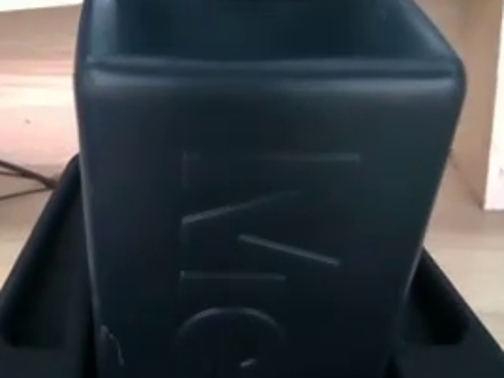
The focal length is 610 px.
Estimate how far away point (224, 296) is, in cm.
6.7
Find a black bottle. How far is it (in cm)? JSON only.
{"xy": [271, 85], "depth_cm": 5.4}
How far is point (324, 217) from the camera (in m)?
0.061
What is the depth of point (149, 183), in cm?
6.0
